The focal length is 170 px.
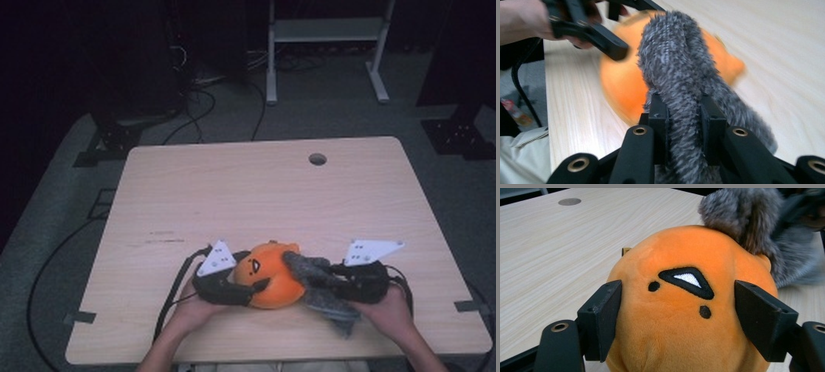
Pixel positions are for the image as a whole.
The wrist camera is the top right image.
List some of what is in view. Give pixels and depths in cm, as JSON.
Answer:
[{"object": "sharp grey fur", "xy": [677, 64], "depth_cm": 10.9}]

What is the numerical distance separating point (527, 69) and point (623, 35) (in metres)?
1.71

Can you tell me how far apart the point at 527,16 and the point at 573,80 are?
0.10m

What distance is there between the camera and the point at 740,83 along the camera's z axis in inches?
8.71

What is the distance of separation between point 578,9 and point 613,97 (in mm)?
90

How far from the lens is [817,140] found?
164 mm

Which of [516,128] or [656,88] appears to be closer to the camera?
[656,88]

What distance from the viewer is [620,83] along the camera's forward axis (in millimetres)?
141

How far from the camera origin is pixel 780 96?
0.662ft

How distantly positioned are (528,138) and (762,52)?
0.42 meters

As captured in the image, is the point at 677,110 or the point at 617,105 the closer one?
the point at 677,110

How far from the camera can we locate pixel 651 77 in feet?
0.39

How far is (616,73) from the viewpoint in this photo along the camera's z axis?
0.14 meters

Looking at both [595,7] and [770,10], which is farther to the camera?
[770,10]

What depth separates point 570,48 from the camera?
31.6cm

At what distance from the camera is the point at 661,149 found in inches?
2.94

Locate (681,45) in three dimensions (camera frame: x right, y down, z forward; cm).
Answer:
(1.1, -2.8, 10.2)

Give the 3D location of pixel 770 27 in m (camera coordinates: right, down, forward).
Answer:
(0.192, -0.114, 0.300)
